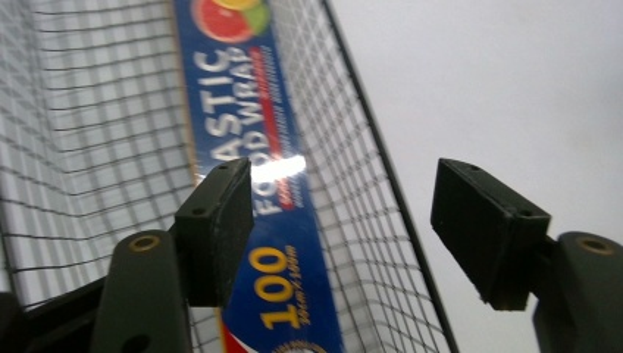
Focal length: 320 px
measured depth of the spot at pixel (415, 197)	230 millimeters
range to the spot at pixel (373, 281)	212 millimeters
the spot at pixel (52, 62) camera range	206 millimeters
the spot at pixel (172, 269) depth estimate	61 millimeters
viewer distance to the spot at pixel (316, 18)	248 millimeters
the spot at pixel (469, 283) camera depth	224 millimeters
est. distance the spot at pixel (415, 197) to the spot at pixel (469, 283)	70 millimeters
